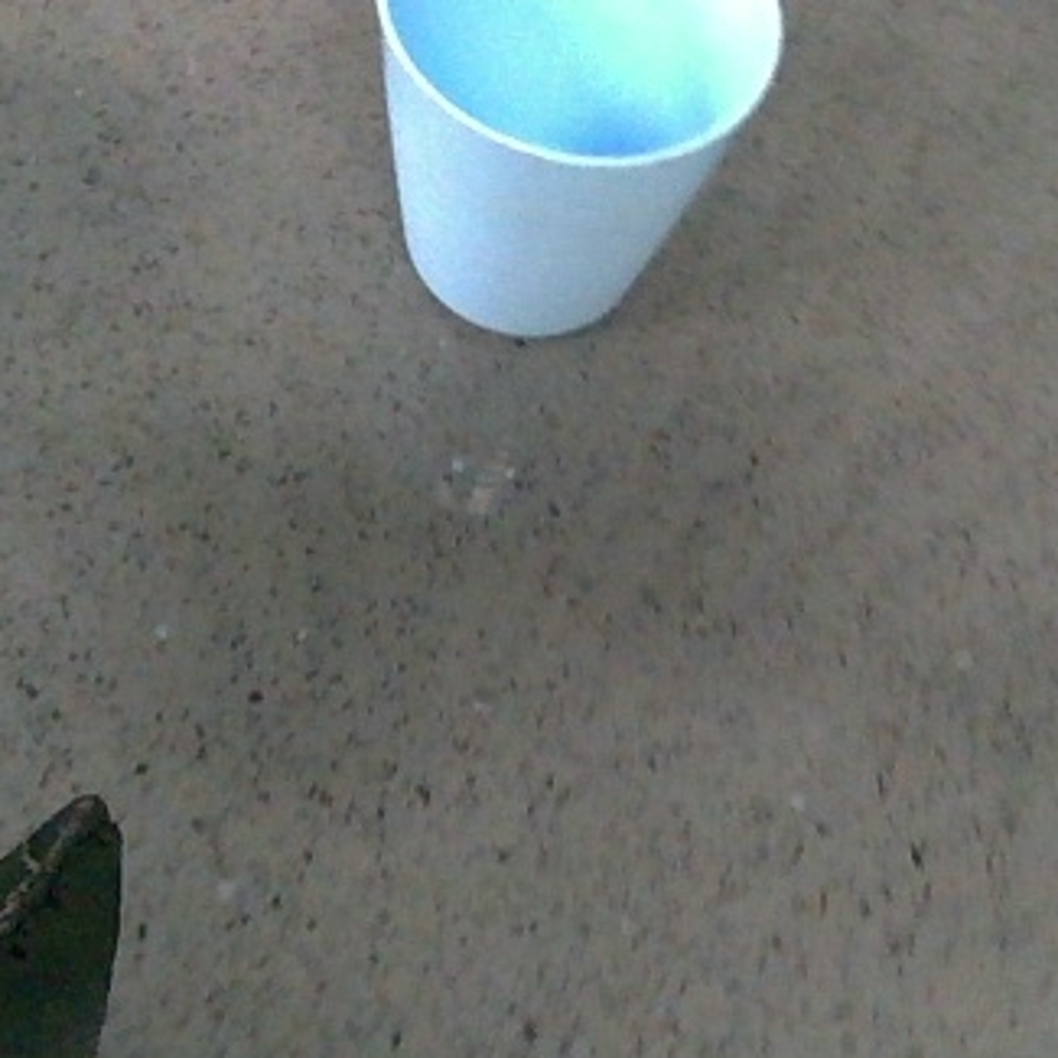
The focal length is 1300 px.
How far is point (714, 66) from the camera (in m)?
0.261
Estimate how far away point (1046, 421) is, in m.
0.323
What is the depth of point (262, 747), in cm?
26.0
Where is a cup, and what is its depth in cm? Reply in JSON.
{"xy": [577, 8], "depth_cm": 27.8}
